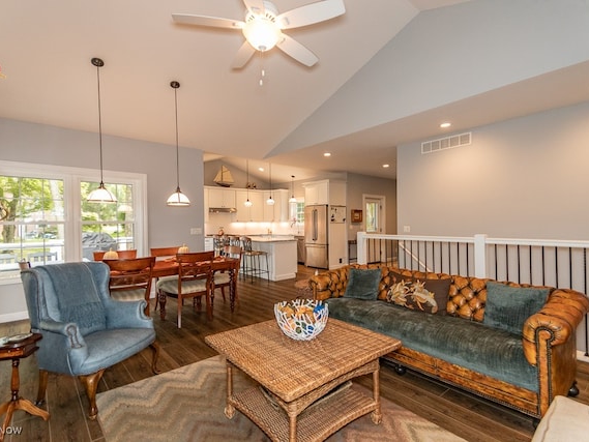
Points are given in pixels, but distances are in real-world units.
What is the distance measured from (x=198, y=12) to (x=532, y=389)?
4.32 meters

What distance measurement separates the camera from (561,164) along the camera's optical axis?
3.61 m

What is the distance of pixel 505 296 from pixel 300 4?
346cm

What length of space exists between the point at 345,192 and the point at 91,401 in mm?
7180

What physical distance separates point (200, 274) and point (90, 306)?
1.59 metres

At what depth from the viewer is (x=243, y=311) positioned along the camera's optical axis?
4.54 meters

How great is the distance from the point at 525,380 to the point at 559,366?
0.23 m

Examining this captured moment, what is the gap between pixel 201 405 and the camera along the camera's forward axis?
89.7 inches

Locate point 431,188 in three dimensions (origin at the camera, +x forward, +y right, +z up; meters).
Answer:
(4.89, 2.22, 0.52)

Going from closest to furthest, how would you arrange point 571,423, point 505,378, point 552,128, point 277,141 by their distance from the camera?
point 571,423 → point 505,378 → point 552,128 → point 277,141

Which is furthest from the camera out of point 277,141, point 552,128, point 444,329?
point 277,141

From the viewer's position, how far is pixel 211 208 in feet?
29.8

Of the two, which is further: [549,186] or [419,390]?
[549,186]

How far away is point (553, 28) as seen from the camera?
267 cm

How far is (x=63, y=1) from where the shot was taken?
283cm

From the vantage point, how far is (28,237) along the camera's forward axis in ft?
14.6

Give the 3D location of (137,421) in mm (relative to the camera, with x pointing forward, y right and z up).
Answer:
(2086, -1081, -1381)

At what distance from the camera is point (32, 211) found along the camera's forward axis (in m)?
4.47

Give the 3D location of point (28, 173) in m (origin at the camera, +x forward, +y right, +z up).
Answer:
(4.41, -3.86, 0.69)

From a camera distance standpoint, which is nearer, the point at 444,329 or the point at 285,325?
the point at 285,325

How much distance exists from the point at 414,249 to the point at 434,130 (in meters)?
1.96

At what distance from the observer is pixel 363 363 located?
5.88 ft

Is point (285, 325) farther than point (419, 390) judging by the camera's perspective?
No
